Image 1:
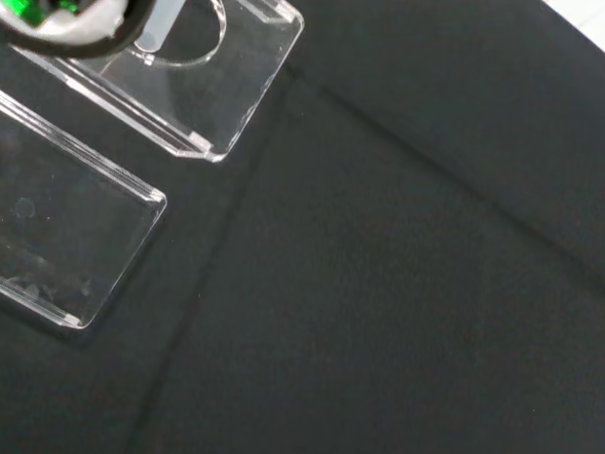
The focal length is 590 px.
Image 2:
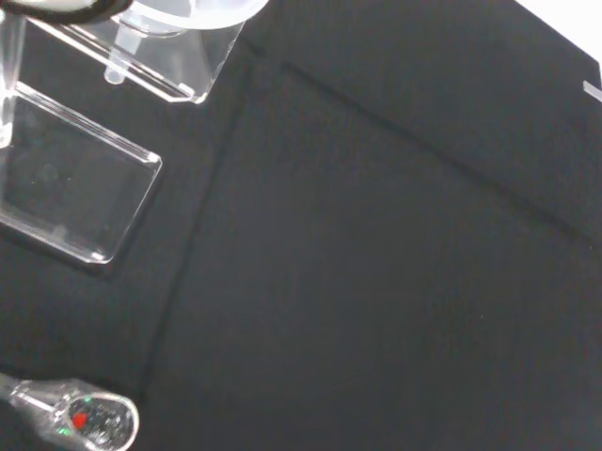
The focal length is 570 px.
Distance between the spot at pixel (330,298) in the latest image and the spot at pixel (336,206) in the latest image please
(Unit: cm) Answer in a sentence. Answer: The 3D distance between the spot at pixel (330,298) in the latest image and the spot at pixel (336,206) in the latest image comes to 8.8 centimeters.
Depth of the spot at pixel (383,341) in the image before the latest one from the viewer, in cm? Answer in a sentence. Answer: The spot at pixel (383,341) in the image before the latest one appears at a camera distance of 42.3 centimeters.
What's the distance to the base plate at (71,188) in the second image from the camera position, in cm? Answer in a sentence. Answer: The camera sees the base plate at (71,188) in the second image at a depth of 39.6 centimeters.
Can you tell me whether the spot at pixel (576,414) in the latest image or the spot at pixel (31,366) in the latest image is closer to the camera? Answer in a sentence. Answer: Looking at the spot at pixel (576,414) in the latest image and the spot at pixel (31,366) in the latest image, the camera sits closer to the spot at pixel (31,366) in the latest image.
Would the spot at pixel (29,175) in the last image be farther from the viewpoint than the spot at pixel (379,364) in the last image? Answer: No
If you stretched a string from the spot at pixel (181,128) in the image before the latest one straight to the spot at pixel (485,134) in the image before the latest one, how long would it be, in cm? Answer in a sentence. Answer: Measured in 3D, the distance from the spot at pixel (181,128) in the image before the latest one to the spot at pixel (485,134) in the image before the latest one is 45.5 centimeters.
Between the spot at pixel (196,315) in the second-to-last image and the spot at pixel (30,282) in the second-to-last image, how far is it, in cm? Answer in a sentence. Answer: The distance from the spot at pixel (30,282) in the second-to-last image to the spot at pixel (196,315) in the second-to-last image is 9.2 centimeters.
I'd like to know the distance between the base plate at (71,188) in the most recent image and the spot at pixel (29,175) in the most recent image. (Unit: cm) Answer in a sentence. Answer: The real-world distance between the base plate at (71,188) in the most recent image and the spot at pixel (29,175) in the most recent image is approximately 2.6 centimeters.
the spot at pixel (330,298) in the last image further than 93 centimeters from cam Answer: No
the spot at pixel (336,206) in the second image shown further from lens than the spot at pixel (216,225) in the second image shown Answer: Yes
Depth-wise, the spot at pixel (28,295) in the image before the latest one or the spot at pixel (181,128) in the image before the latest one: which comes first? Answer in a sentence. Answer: Between the spot at pixel (28,295) in the image before the latest one and the spot at pixel (181,128) in the image before the latest one, the one more in the foreground is the spot at pixel (181,128) in the image before the latest one.
